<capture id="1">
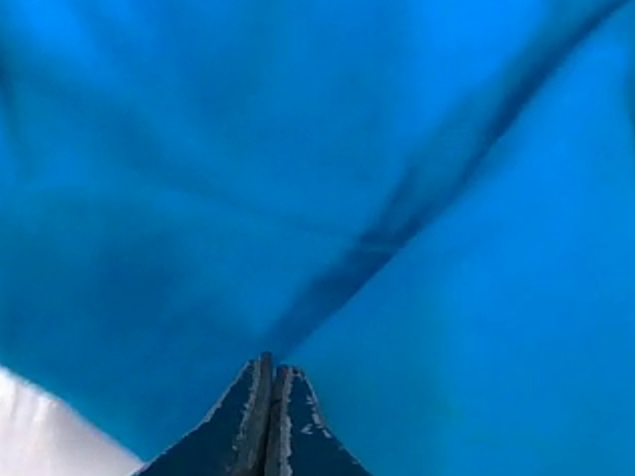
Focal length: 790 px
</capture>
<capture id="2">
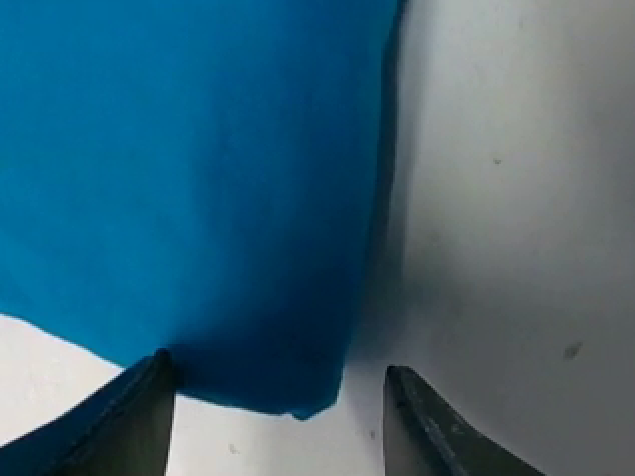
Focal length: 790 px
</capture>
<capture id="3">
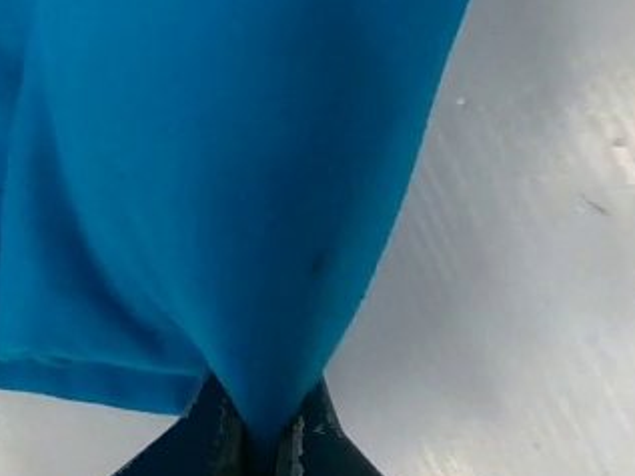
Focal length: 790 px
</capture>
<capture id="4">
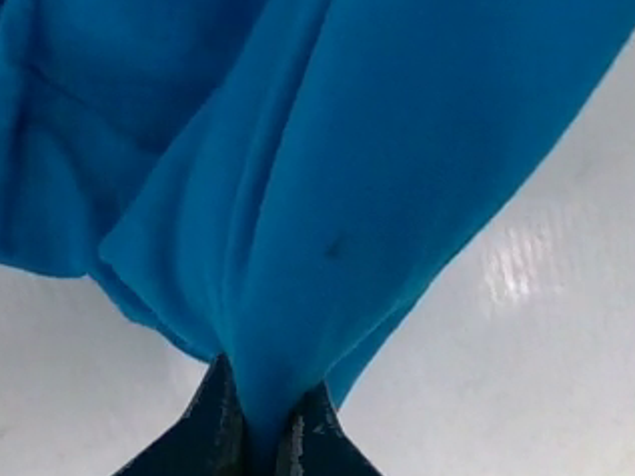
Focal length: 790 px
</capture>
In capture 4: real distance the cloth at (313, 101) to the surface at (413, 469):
13.7 cm
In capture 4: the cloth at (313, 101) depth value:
13.6 cm
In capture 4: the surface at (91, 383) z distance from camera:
21.6 cm
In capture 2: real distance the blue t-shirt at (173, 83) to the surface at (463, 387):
7.9 cm
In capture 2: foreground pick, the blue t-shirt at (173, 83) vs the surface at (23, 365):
The blue t-shirt at (173, 83)
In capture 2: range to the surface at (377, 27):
14.1 cm
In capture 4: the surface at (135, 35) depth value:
19.8 cm
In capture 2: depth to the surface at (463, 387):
14.9 cm
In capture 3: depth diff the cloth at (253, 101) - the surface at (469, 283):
-4.2 cm
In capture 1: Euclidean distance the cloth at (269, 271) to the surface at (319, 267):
1.1 cm
